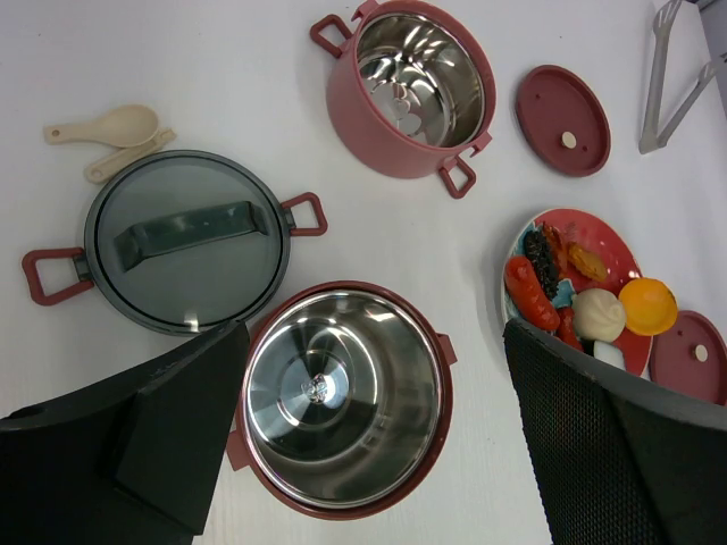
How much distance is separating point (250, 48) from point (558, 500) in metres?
0.413

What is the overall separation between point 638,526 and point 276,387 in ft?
0.913

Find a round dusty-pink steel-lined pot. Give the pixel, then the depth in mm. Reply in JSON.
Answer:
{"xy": [342, 455], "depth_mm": 340}

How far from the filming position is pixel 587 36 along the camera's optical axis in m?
0.598

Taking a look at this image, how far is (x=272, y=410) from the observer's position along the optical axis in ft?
1.067

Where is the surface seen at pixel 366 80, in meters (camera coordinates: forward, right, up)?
(0.419, -0.003, 0.183)

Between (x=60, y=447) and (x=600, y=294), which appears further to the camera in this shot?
(x=600, y=294)

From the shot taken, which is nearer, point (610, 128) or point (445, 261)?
point (445, 261)

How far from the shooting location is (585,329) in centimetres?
45.6

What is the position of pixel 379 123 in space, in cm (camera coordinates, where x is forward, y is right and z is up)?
(36.4, 0.9, 12.3)

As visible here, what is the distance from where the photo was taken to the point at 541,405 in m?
0.117

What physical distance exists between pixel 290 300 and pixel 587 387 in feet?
0.674

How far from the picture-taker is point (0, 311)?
286 millimetres

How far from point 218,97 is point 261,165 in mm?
68

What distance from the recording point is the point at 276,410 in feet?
1.076

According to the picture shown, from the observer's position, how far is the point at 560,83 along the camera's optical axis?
54.9 centimetres

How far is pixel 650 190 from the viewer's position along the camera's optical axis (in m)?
0.590
